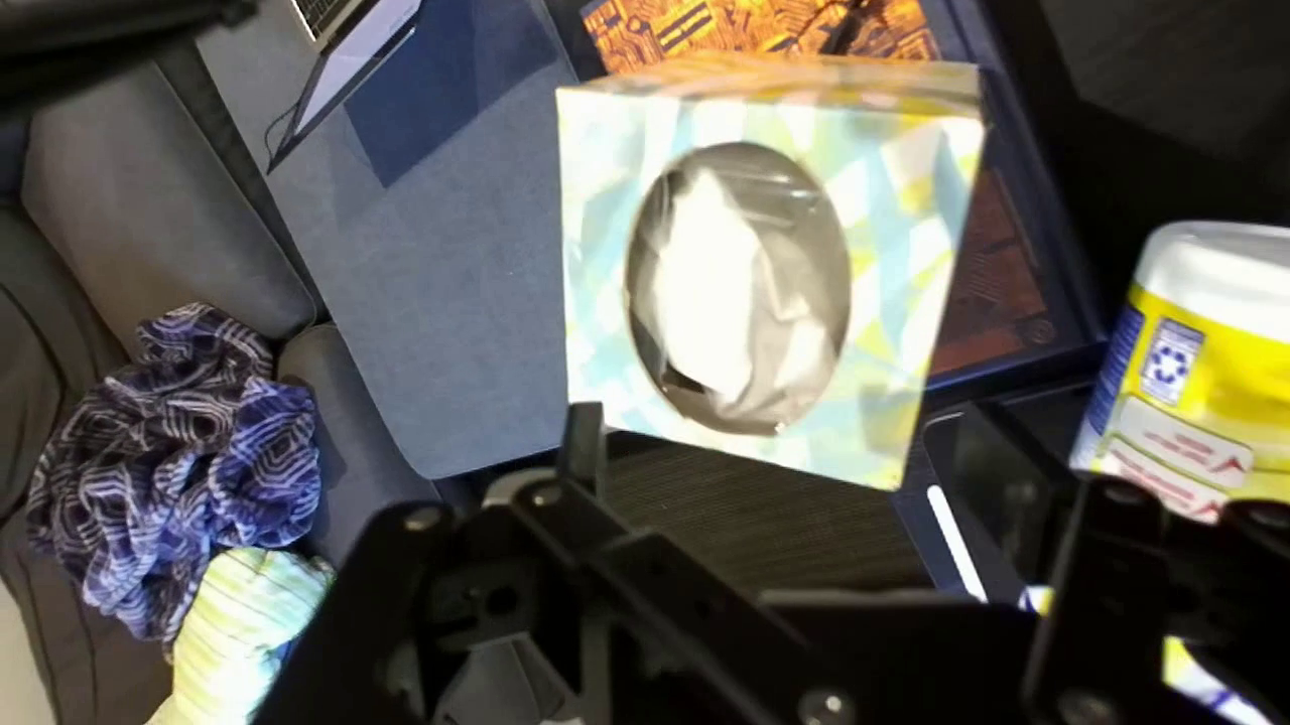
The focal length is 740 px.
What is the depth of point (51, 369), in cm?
145.5
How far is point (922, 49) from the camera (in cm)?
29.2
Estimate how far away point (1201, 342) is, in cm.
23.2
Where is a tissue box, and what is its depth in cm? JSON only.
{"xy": [862, 132], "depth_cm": 17.9}
